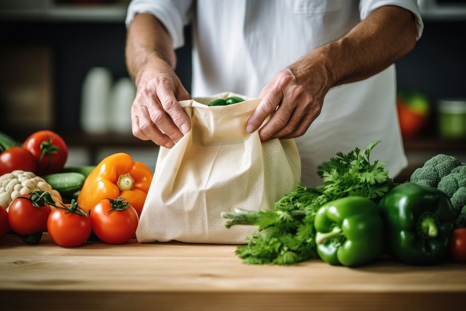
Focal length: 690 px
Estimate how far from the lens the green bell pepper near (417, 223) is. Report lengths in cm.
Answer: 80.7
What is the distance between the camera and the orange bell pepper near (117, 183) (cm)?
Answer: 102.2
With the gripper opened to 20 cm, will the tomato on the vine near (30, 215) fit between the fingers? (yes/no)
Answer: yes
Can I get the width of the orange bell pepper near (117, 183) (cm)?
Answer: 9.7
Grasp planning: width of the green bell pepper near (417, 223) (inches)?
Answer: 3.3
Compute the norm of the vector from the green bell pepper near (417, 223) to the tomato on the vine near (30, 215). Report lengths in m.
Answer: 0.491
